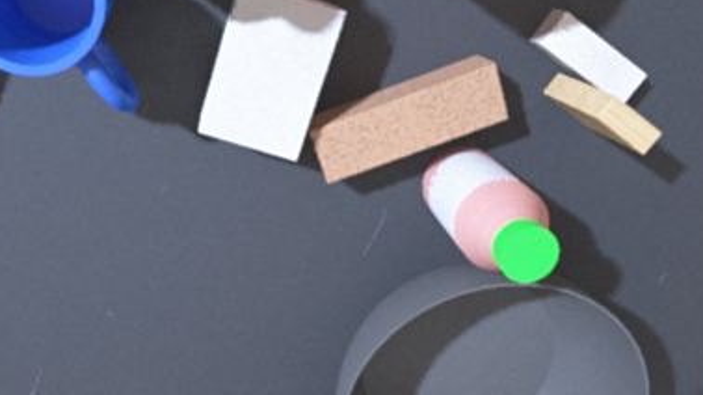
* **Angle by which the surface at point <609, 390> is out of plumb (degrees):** 14
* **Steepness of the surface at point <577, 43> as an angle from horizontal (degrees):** 0
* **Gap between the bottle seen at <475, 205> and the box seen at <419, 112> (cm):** 1.8
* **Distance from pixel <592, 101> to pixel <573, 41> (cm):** 4.8
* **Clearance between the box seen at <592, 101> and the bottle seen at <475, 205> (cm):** 5.0
